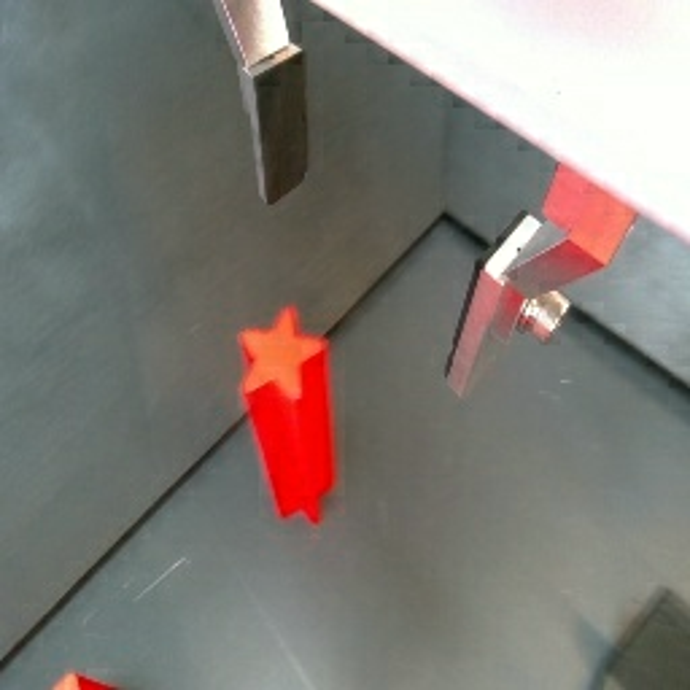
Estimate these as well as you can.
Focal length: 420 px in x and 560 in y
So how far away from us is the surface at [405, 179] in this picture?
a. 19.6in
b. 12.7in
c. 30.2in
b. 12.7in
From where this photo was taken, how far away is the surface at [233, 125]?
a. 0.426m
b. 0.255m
b. 0.255m
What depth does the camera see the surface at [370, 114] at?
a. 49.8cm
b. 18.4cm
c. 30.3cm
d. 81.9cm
c. 30.3cm
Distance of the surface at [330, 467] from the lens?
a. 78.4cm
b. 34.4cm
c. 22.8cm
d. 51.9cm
c. 22.8cm
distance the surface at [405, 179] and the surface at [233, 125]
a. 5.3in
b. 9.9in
a. 5.3in
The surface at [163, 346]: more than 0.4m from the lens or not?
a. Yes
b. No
b. No
